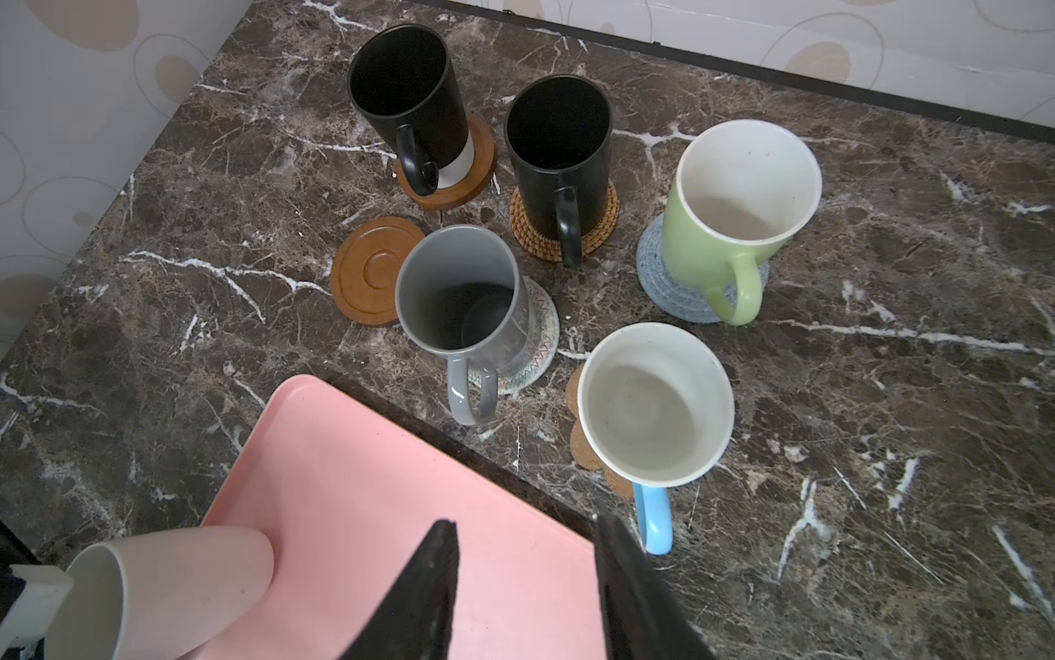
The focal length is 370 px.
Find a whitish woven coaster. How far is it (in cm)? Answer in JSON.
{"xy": [539, 336], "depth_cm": 33.1}
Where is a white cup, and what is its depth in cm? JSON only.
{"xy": [171, 589], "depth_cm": 23.9}
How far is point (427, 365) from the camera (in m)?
0.348
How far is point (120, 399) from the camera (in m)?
0.395
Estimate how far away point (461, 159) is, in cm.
36.3
